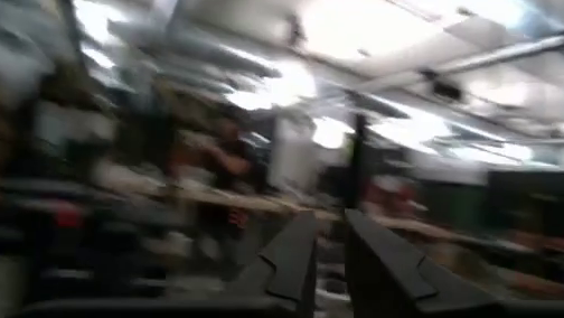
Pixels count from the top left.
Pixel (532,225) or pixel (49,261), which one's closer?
Pixel (49,261)
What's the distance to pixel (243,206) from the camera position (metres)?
2.58 m
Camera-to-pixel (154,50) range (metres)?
4.48 m
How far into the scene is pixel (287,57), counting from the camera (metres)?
4.51 m
